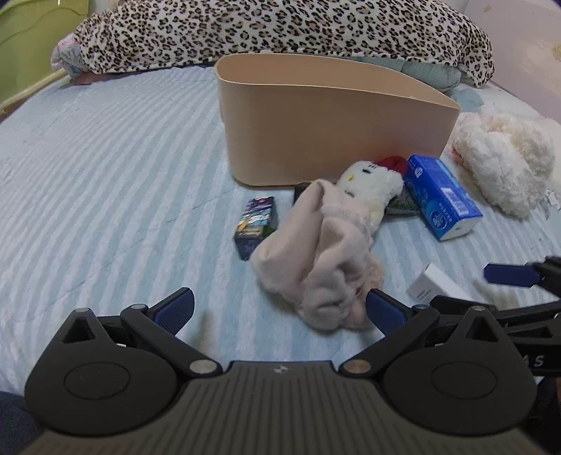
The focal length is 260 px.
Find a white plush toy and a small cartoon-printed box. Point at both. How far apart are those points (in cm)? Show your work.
White plush toy: at (371, 183), depth ≈ 21.3 cm
Small cartoon-printed box: at (258, 223), depth ≈ 20.3 cm
Offset in the image plane ≈ 10.1 cm
Depth offset = 21.3 - 20.3 = 1.0 cm
Total distance = sqrt(offset in the image plane^2 + depth offset^2) = sqrt(10.1^2 + 1.0^2) = 10.1 cm
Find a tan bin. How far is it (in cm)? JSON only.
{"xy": [301, 117], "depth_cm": 21.2}
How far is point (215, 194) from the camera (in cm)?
26.4
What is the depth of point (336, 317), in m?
0.149
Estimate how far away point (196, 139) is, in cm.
33.6
